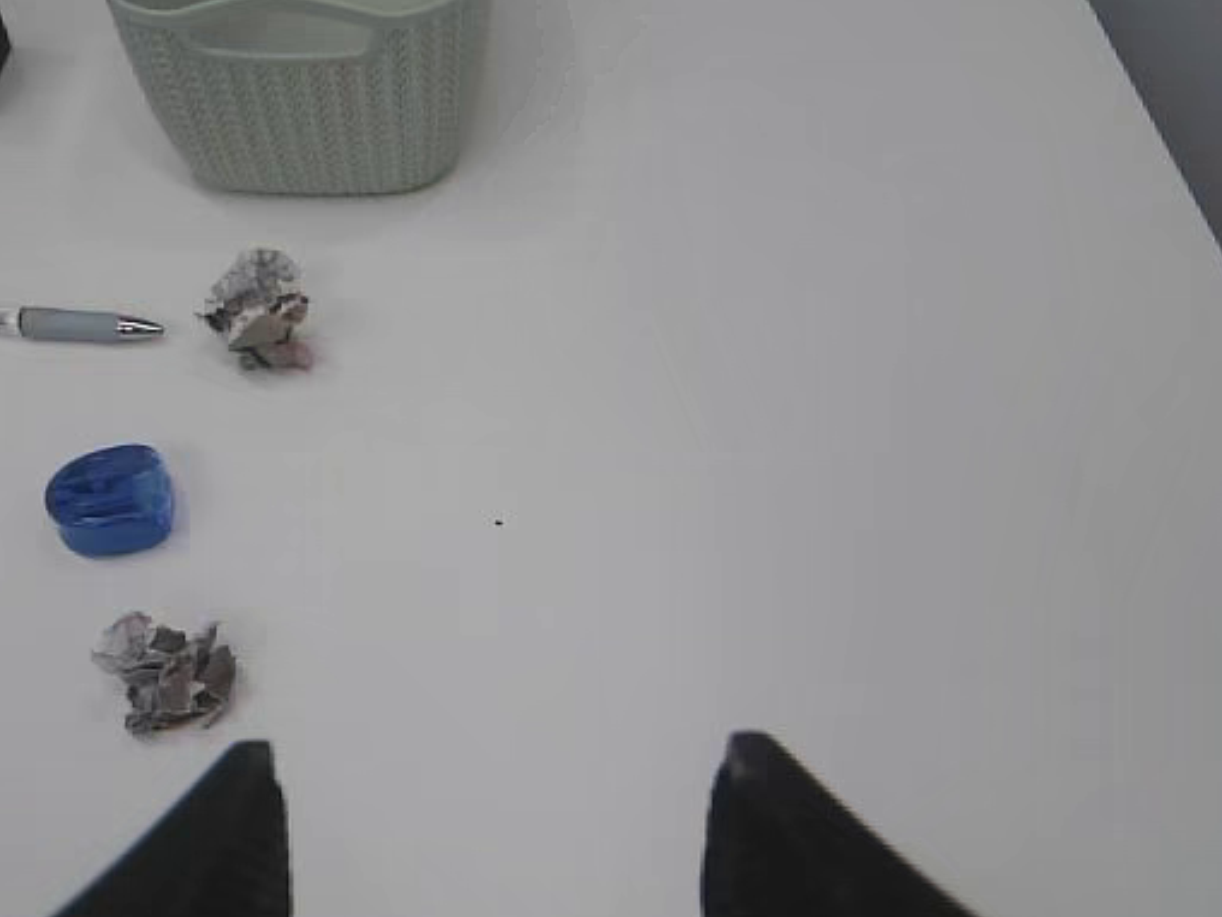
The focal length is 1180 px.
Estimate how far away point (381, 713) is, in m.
0.38
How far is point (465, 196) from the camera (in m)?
0.53
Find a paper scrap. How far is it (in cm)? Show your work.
Position in the image: (179, 677)
Opposite edges: (141, 612), (194, 718)
Size in the image = √((194 - 141)² + (718 - 612)²) = 119 px
Actual size ≈ 3.7 cm
Depth = focal length · actual size / size in the image = 1180 · 3.7 / 119 = 36.7 cm
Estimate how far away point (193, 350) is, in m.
0.47
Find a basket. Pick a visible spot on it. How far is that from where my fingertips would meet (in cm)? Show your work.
Where the fingertips would meet: pixel (493, 771), depth ≈ 12.1 cm
Basket: pixel (287, 92), depth ≈ 47.0 cm
Forward = object depth - fingertip depth = 47.0 - 12.1 = 34.9 cm
Right of the fingertips ≈ -8.5 cm
Down from the fingertips ≈ -19.6 cm
Distance = √(forward² + right² + down²) = √(34.9² + (-8.5)² + (-19.6)²) = 40.9 cm
